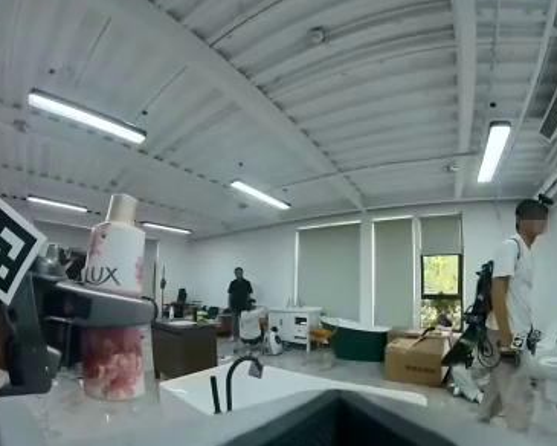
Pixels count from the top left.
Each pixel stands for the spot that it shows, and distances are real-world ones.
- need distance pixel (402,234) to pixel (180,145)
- roughly 349.4 centimetres
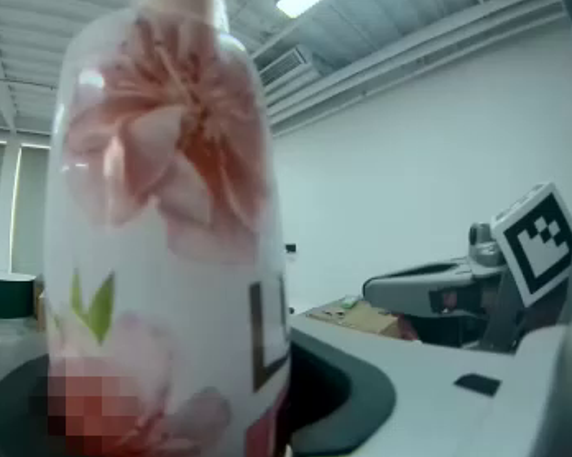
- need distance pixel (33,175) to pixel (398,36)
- roughly 465.3 centimetres
